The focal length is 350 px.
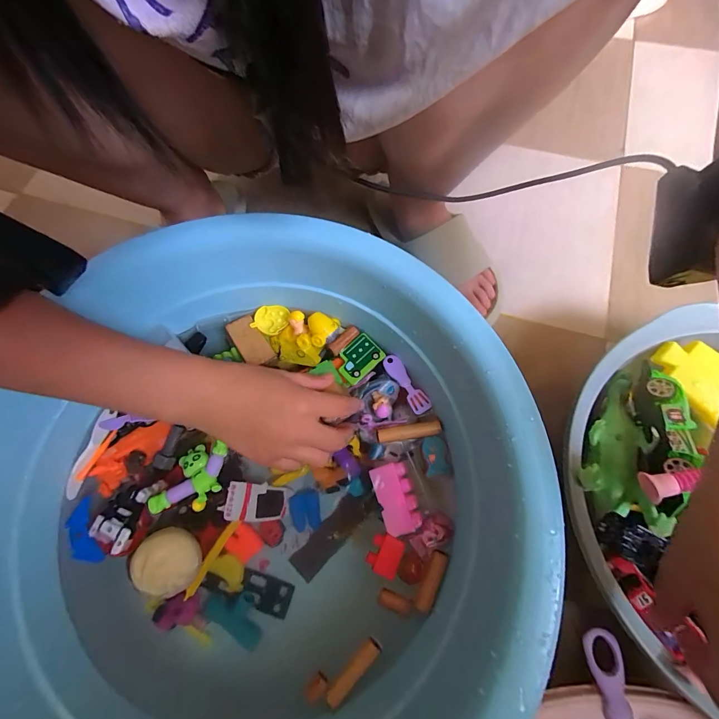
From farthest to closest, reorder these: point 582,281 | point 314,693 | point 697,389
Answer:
1. point 582,281
2. point 697,389
3. point 314,693

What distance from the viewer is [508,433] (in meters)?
0.251

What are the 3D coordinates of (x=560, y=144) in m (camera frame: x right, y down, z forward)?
(0.314, -0.335, 0.545)

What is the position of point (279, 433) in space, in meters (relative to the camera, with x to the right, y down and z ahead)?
(-0.063, 0.059, 0.278)

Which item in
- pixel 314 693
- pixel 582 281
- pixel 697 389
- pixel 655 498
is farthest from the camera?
pixel 582 281

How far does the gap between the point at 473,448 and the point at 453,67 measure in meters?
0.251

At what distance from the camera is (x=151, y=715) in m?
0.272

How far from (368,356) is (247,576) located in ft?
0.815

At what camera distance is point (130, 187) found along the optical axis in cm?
32.5

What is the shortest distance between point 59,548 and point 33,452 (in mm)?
90

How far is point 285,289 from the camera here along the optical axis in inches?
14.46

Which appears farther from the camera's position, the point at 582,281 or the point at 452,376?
the point at 582,281

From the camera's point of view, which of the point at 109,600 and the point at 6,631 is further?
the point at 109,600

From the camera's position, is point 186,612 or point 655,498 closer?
point 655,498

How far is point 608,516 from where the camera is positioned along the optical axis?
11.51 inches

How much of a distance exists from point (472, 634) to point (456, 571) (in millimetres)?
51

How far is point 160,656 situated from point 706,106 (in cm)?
101.4

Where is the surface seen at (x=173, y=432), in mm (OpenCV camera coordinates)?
(-183, 72, 345)

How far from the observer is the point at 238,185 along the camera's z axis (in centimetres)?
52.1

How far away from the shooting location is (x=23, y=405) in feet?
0.997

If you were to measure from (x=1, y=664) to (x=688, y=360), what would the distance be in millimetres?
597

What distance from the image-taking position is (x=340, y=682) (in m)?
0.273

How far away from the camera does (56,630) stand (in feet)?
0.930
